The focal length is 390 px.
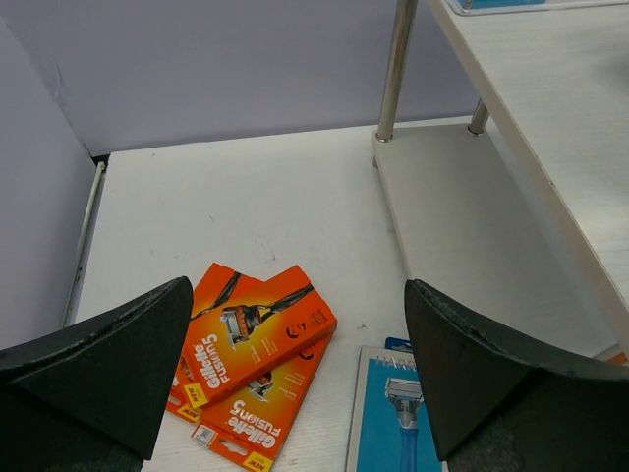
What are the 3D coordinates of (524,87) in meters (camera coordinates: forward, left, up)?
(0.260, -0.144, 0.104)

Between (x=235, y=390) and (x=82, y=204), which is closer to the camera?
(x=235, y=390)

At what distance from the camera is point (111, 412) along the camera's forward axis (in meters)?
0.090

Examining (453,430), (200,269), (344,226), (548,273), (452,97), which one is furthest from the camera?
(452,97)

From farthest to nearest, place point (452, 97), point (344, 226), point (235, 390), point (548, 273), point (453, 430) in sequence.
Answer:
point (452, 97), point (344, 226), point (548, 273), point (235, 390), point (453, 430)

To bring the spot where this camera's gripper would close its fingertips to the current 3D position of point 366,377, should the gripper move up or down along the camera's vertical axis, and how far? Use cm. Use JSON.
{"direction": "down", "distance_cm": 14.6}

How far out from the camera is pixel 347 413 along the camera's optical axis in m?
0.467

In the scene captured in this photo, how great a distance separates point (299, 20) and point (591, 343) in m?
0.587

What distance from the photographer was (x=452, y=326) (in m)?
0.099

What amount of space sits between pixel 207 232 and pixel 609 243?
53.6cm

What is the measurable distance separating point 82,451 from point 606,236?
0.748 ft

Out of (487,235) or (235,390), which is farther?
(487,235)

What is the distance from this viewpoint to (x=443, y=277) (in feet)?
1.630

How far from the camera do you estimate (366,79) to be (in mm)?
686

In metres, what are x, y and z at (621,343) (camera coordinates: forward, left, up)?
(0.176, -0.142, -0.047)

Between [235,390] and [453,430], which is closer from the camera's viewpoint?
[453,430]

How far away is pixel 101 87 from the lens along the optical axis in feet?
2.039

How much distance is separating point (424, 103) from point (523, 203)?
11.69 inches

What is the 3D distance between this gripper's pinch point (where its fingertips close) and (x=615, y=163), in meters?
0.200

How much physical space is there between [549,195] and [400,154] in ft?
1.389

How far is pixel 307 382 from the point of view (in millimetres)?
467

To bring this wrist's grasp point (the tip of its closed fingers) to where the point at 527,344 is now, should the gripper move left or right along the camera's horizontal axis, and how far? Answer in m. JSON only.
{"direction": "right", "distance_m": 0.052}

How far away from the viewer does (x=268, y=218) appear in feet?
2.085

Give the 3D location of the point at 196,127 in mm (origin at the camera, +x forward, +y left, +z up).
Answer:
(713, 215, 209)

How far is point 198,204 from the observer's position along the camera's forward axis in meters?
0.655

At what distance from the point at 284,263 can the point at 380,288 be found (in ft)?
0.487

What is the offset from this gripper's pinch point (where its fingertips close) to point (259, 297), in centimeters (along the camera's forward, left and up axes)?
(35.4, 6.3, -5.7)
